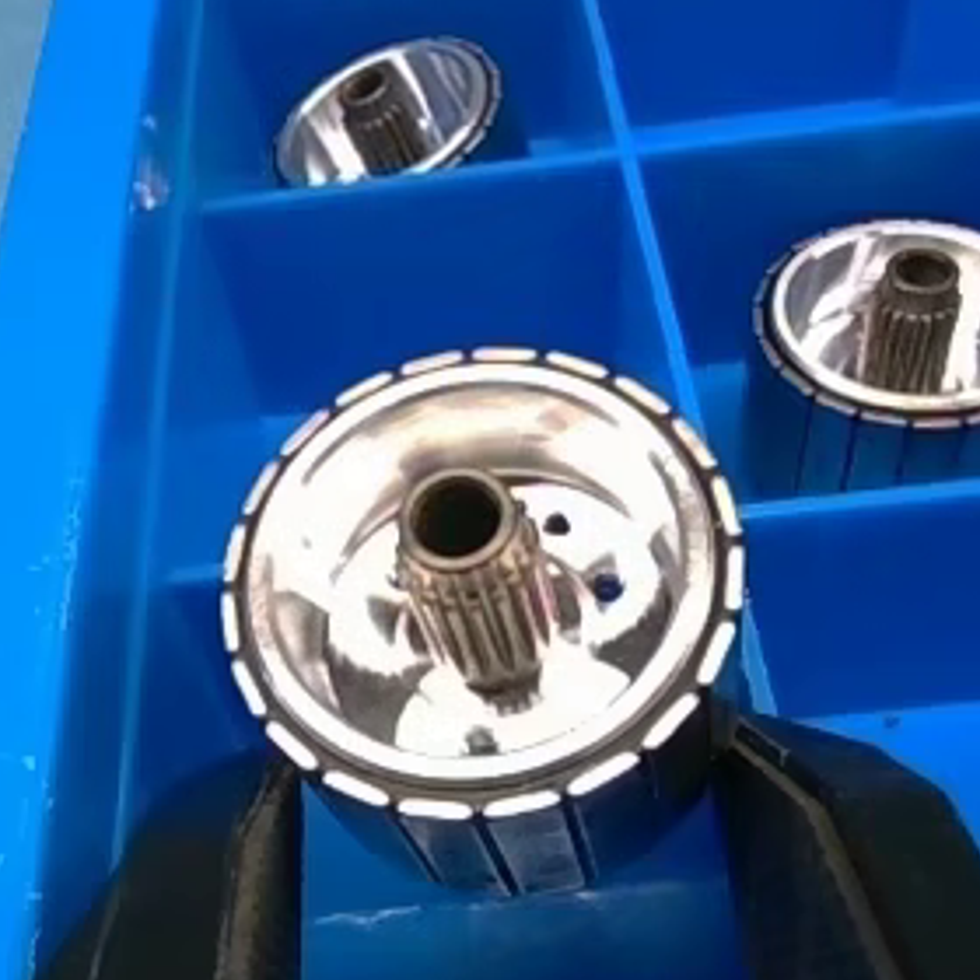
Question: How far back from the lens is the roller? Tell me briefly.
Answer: I'd say 3.8 inches.

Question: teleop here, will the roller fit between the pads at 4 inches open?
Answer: Yes.

